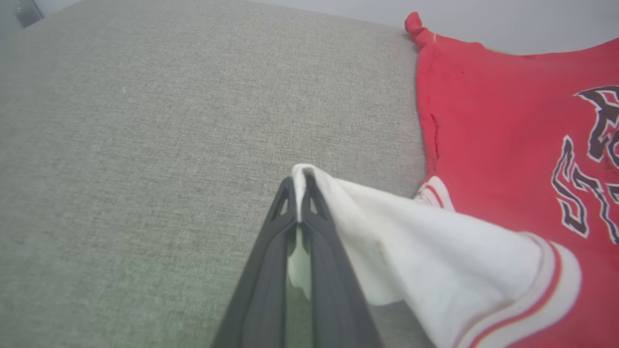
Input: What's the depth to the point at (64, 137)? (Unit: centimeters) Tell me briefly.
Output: The depth of the point at (64, 137) is 14.5 cm.
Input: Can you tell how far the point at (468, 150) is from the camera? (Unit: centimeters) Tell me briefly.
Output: The estimated depth of the point at (468, 150) from the camera is 17.7 cm.
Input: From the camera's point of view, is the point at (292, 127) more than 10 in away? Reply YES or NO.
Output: NO
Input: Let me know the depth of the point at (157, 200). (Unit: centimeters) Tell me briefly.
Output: The point at (157, 200) lies at roughly 12.8 cm from the camera.
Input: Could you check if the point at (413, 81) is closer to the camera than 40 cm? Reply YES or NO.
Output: YES
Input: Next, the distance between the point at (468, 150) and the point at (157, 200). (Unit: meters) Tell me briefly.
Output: The straight-line distance between the point at (468, 150) and the point at (157, 200) is 0.212 m.
